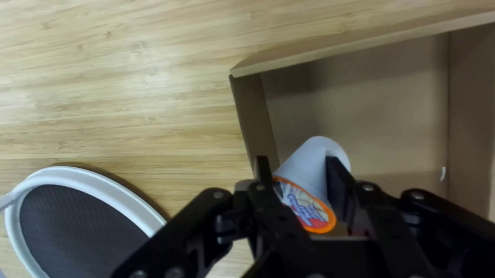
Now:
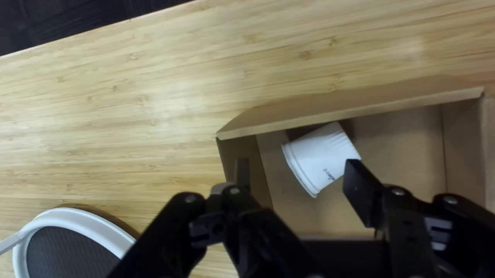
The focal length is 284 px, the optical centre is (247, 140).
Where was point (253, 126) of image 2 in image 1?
[270, 61]
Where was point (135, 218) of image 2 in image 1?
[134, 174]
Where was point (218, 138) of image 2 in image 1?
[232, 75]
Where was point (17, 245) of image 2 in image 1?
[10, 207]
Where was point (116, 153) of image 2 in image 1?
[112, 106]
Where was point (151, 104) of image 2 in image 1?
[149, 51]
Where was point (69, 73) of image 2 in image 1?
[55, 18]
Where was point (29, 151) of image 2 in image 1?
[14, 108]
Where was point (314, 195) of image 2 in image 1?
moved
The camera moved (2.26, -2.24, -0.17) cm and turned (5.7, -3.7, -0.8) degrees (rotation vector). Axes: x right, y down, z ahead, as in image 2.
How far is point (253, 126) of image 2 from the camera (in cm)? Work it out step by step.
Same point in image 1: (270, 61)
Lens distortion: small
With the camera's turn undone = (270, 61) rotated by (-5.7, 3.7, 0.8) degrees = (289, 91)
Shift in x = 289 - 253 = 36 px
Pixels from centre = 289 - 247 = 42 px
Depth = (focal length * move right - pixels from centre * move ahead) / shift = (284 * 2.26 - 42 * (-0.17)) / 36 = (641.84 - (-7.14)) / 36 = 648.98 / 36 = 18.0 cm
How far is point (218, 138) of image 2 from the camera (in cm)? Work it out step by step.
Same point in image 1: (232, 75)
Lens distortion: small
With the camera's turn undone = (232, 75) rotated by (-5.7, 3.7, 0.8) degrees = (251, 104)
Shift in y = 104 - 138 = -34 px
Pixels from centre = 104 - 140 = -36 px
Depth = (focal length * move down - pixels from centre * move ahead) / shift = (284 * (-2.24) - (-36) * (-0.17)) / (-34) = (-636.16 - 6.12) / (-34) = -642.28 / (-34) = 18.9 cm
